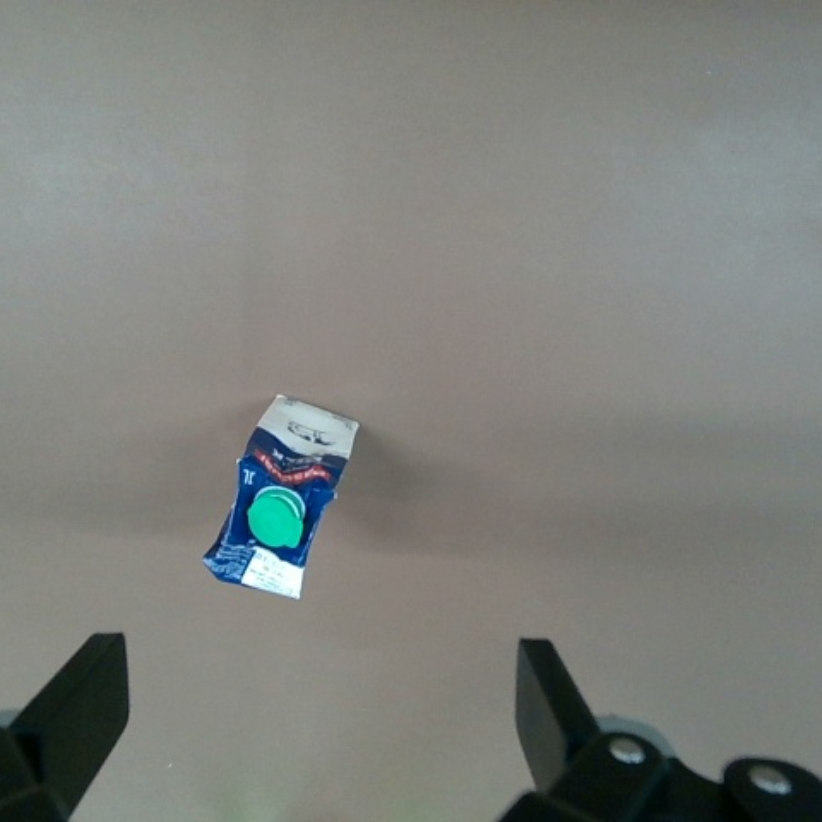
> Check whether the end effector's approach axis comes within 0.03 metres of the green cap at (278, 509). Write 1 for yes and 0 for no.
0
> How much reach is still needed along the approach axis to get level with the green cap at (278, 509), in metres?
0.219 metres
